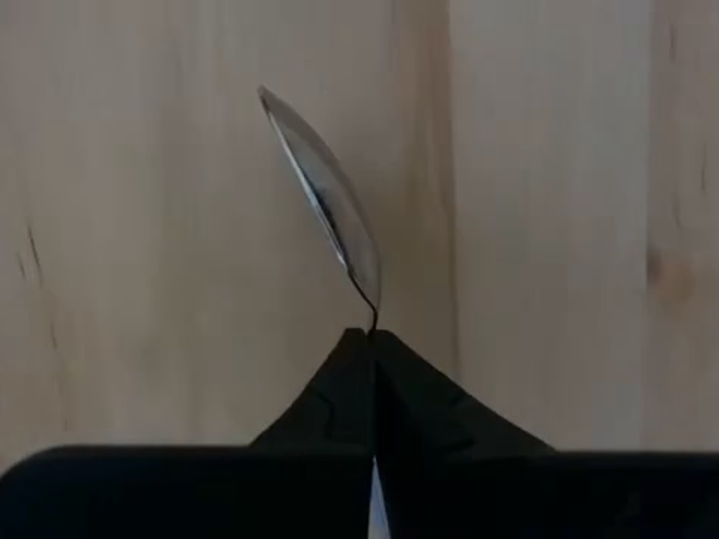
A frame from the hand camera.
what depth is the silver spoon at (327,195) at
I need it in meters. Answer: 0.110 m
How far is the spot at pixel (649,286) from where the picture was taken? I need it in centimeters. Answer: 12.0 cm
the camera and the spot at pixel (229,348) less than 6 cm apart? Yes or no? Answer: no
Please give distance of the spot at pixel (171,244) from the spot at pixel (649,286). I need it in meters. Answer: 0.116 m
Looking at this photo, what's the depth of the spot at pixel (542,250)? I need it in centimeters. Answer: 11.9 cm
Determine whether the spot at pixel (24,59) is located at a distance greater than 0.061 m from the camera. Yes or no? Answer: yes
